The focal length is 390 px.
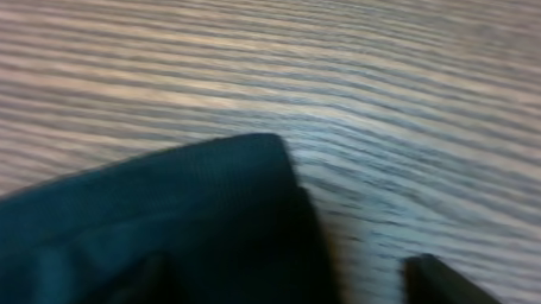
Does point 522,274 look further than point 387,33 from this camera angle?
No

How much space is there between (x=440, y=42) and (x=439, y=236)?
6.0cm

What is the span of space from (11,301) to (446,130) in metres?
0.13

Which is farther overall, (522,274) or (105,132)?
(105,132)

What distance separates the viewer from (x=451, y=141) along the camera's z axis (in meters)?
0.11

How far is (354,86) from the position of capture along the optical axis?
116mm

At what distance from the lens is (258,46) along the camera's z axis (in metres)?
0.12

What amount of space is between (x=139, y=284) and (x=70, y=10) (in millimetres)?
101

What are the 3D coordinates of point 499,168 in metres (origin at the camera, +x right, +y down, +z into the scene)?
(0.065, 0.005, 0.106)

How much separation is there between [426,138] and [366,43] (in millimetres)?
35

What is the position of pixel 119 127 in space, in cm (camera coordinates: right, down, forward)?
(-4.6, -0.8, 12.0)

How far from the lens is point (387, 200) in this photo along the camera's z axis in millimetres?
107

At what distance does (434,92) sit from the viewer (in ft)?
0.37

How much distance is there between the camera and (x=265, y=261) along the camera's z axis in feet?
0.33

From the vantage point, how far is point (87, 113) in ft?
0.40

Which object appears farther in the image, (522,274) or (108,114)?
(108,114)

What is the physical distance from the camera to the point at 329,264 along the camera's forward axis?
10.2cm

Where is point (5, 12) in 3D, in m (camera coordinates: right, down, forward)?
(-0.092, -0.049, 0.135)

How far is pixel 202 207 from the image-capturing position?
106 mm

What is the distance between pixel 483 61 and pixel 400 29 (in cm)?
2.7
